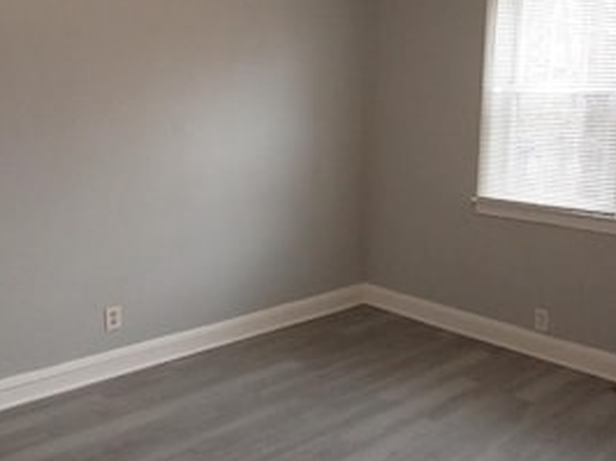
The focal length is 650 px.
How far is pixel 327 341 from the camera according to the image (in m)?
4.13

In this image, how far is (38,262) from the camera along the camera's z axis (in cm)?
322

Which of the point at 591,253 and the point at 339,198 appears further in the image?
the point at 339,198

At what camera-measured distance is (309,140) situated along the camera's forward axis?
4354mm

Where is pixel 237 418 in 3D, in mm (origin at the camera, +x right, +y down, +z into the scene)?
(-335, 892, 3118)

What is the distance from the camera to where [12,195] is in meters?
3.08

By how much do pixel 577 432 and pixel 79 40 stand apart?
304 cm

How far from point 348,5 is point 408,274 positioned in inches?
75.7

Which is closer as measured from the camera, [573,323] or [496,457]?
[496,457]

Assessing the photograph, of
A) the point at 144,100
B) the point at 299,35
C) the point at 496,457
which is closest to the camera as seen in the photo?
the point at 496,457

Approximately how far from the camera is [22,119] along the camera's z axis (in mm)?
3052

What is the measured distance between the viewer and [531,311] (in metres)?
3.93

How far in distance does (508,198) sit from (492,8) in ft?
3.79

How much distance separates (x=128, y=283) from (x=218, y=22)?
5.17 ft

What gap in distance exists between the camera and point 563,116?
367cm

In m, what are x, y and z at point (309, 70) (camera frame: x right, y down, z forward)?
(0.01, -1.06, 4.25)

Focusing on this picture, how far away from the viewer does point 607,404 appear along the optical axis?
3.30 meters

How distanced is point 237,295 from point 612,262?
2208 millimetres

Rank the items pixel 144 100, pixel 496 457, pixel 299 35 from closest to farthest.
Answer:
pixel 496 457
pixel 144 100
pixel 299 35

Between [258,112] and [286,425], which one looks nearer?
[286,425]

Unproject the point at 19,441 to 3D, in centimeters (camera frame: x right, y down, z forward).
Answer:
(-126, 92, 287)

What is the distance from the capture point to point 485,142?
403 cm

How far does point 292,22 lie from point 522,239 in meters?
1.98
